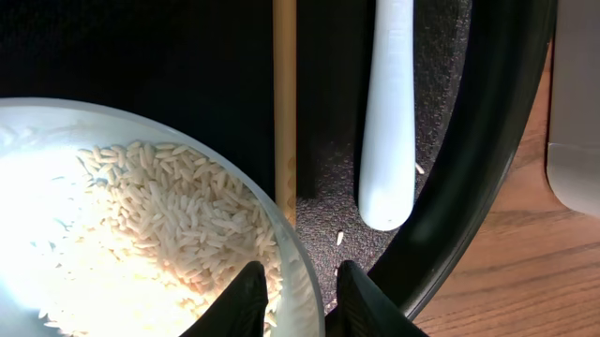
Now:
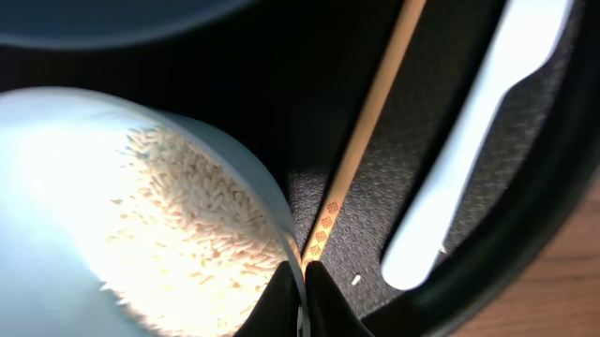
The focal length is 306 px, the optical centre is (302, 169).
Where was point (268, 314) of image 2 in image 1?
on the gripper
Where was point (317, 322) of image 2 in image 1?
on the gripper
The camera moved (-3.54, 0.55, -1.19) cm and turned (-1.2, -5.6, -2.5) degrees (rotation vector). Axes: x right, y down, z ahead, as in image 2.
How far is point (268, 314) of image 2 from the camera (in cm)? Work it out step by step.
Match in image 1: it moves with the camera, so can't triangulate
Depth ≈ 6.3 cm
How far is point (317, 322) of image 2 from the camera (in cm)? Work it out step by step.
Match in image 1: it moves with the camera, so can't triangulate
Depth ≈ 6.5 cm
